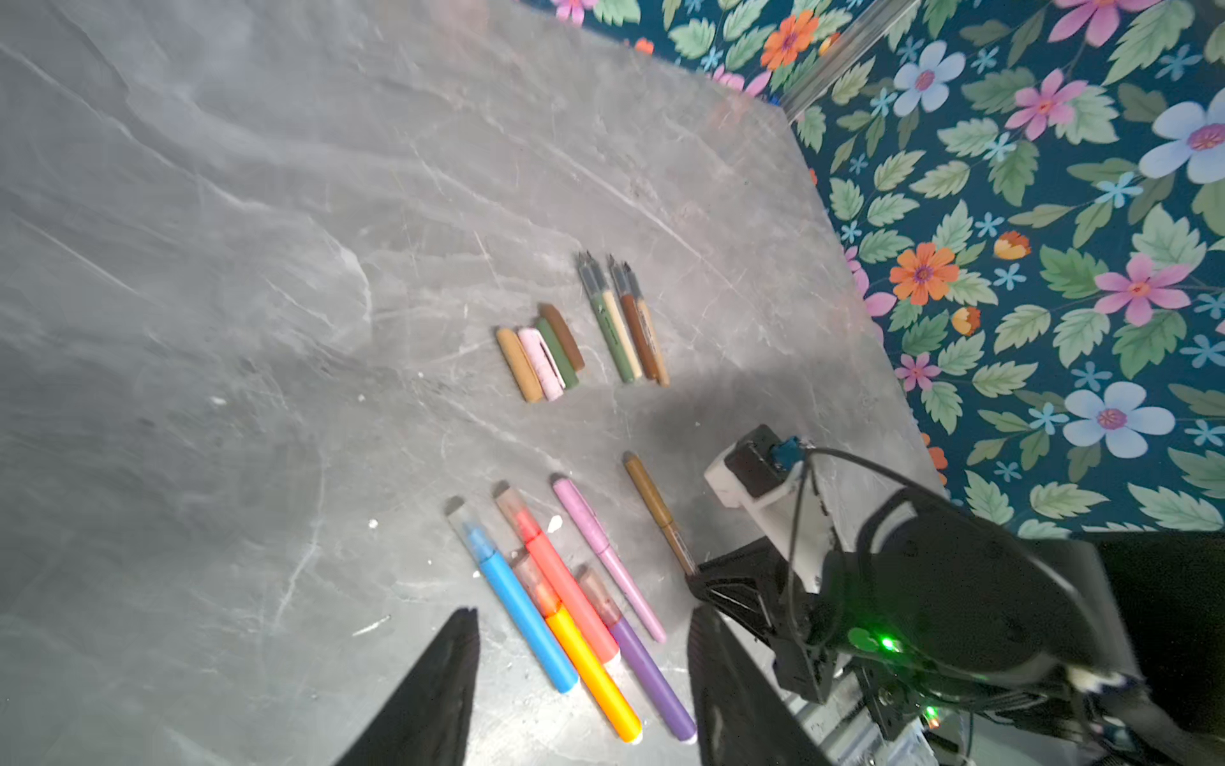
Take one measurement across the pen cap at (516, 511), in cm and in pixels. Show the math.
Physical size ~ 3.7 cm
Edges: (502, 491), (535, 538)
Size in the image = sqrt((535 - 502)**2 + (538 - 491)**2) = 57 px
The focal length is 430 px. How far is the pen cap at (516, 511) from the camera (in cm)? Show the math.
Distance = focal length * physical size / size in the image = 430 * 3.7 / 57 = 27.9 cm
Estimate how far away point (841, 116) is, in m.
0.74
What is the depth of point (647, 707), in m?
0.30
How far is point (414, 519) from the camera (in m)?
0.27
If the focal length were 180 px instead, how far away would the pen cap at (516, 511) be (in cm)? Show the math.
Distance = focal length * physical size / size in the image = 180 * 3.7 / 57 = 11.7 cm
